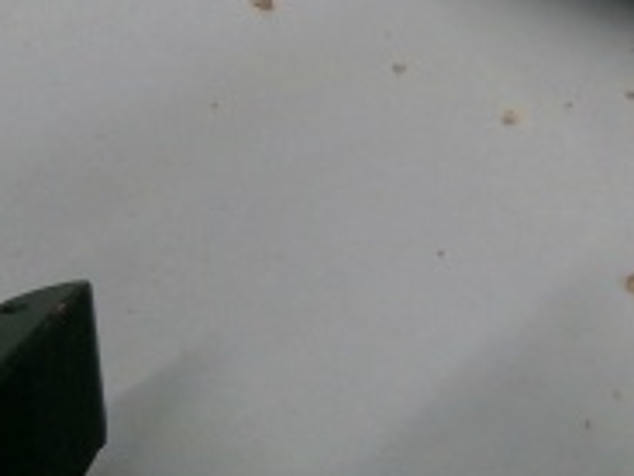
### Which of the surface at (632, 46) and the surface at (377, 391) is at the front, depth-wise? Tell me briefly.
The surface at (377, 391), I think.

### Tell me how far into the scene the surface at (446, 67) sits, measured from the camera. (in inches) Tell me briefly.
The depth is 6.0 in.

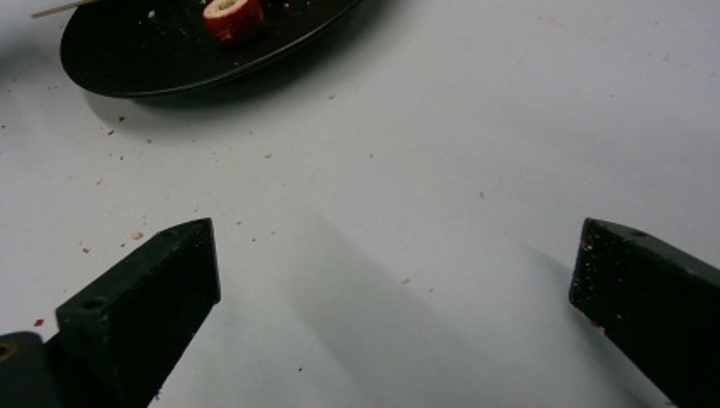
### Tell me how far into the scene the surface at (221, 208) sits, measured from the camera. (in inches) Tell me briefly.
The depth is 5.8 in.

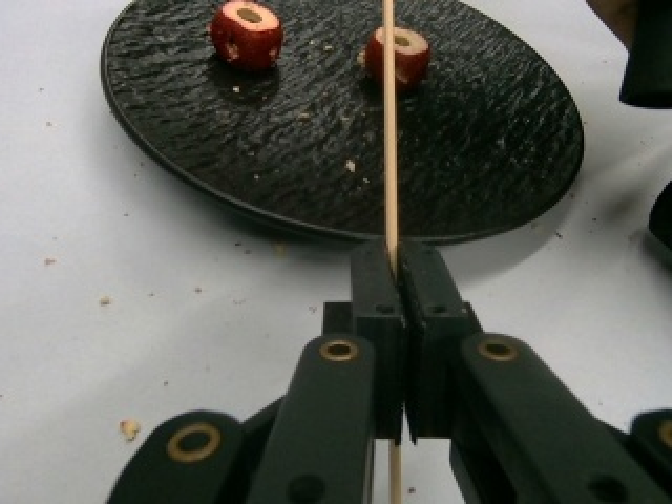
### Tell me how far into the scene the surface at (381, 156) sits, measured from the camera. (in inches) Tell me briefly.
The depth is 7.3 in.

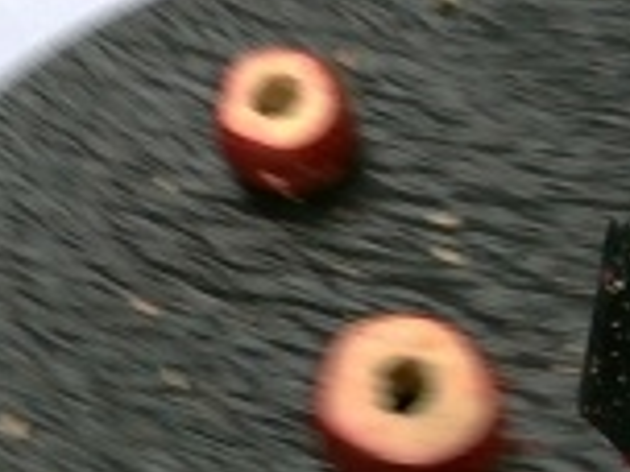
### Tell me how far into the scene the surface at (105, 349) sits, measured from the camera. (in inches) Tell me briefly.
The depth is 7.3 in.

